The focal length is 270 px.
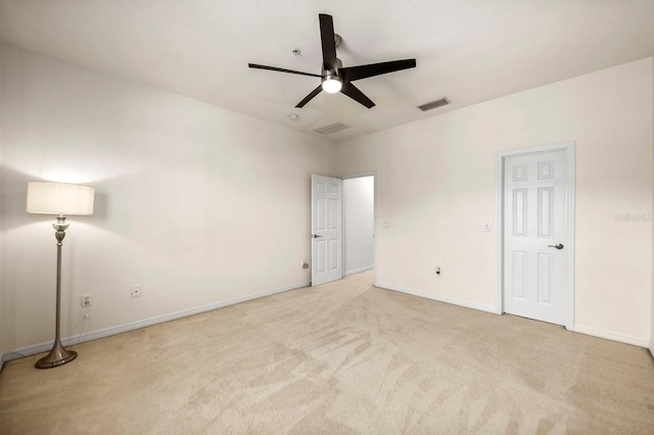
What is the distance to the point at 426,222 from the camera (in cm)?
424

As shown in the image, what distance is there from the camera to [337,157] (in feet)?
18.3

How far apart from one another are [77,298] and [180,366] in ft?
4.74

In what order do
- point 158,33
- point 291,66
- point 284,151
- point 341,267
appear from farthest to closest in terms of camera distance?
point 341,267
point 284,151
point 291,66
point 158,33

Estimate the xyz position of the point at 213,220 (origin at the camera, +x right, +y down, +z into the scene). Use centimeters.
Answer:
(-160, 4, 375)

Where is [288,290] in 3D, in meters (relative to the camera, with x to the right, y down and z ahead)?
(-0.66, 1.26, 4.61)

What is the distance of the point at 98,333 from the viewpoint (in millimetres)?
2850

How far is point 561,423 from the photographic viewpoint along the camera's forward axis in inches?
65.4

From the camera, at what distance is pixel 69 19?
2.18 m

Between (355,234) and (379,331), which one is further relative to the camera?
(355,234)

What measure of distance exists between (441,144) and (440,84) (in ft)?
3.57

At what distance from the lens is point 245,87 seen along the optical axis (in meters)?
3.24

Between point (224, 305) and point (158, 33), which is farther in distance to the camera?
point (224, 305)

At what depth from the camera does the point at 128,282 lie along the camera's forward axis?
3049 millimetres

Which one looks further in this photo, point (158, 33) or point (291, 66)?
point (291, 66)

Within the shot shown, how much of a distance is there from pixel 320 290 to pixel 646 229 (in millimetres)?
4005

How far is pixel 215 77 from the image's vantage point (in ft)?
9.89

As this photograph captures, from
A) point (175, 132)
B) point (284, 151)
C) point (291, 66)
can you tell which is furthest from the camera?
point (284, 151)

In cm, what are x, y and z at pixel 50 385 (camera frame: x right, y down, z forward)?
(-213, 129, 205)

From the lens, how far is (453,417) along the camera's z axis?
1717 millimetres

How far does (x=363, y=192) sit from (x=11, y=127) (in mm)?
5469

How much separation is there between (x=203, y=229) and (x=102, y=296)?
1277 millimetres

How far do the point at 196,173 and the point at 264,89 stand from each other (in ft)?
4.66
